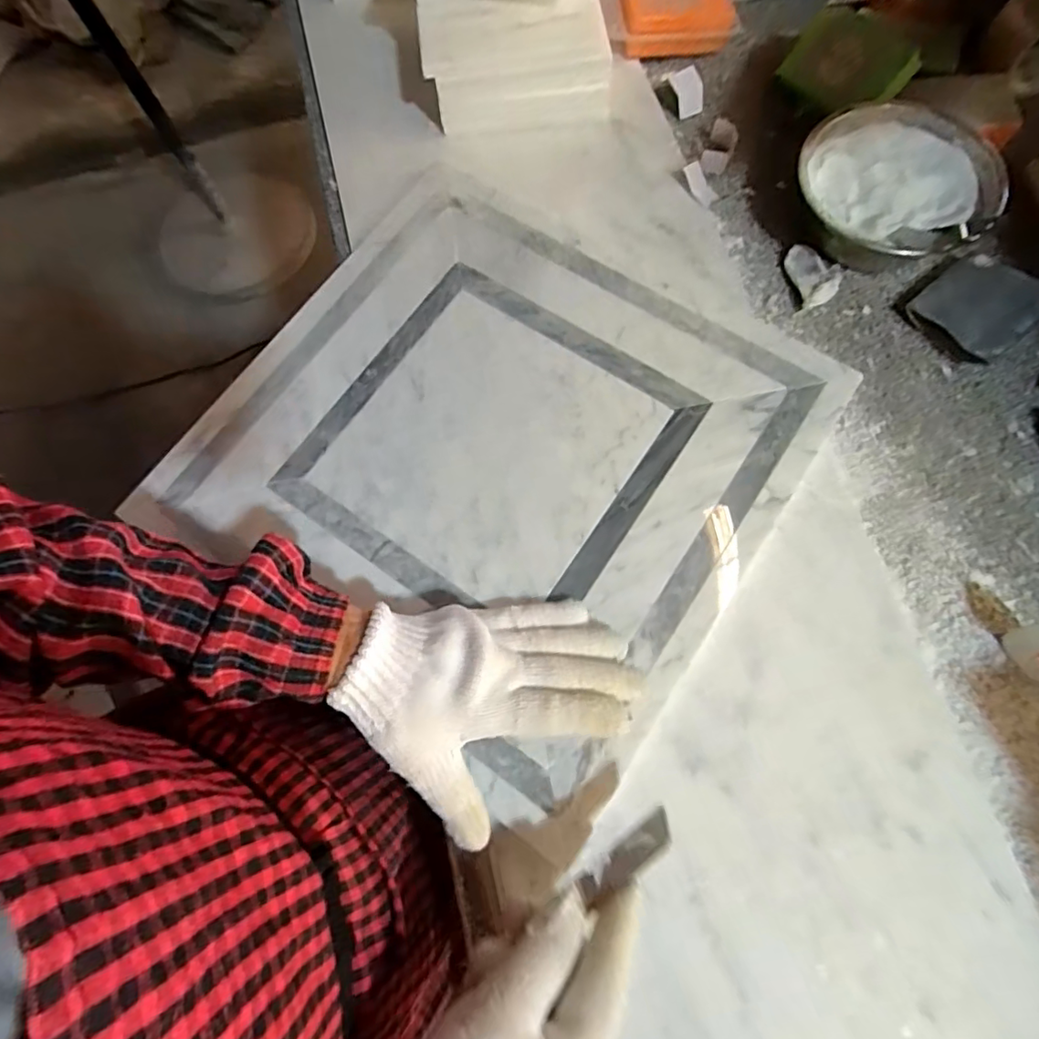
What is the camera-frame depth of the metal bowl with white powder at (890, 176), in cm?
44.0
